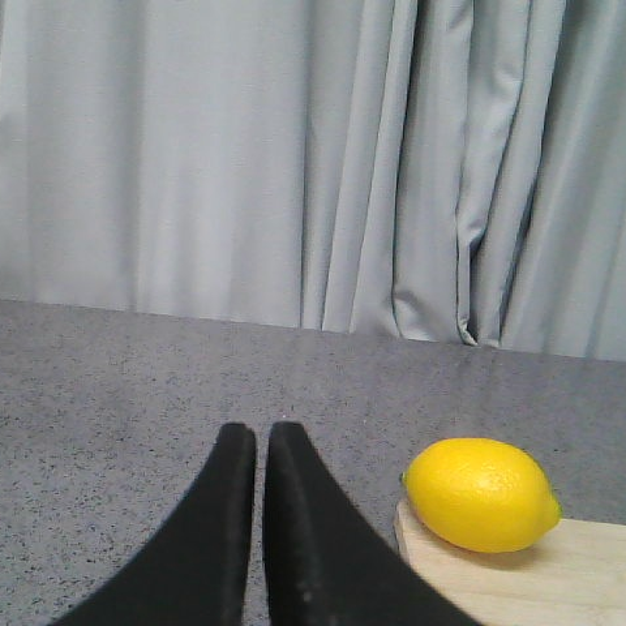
Is the TCP nearer the lemon or the wooden board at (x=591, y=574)?
The lemon.
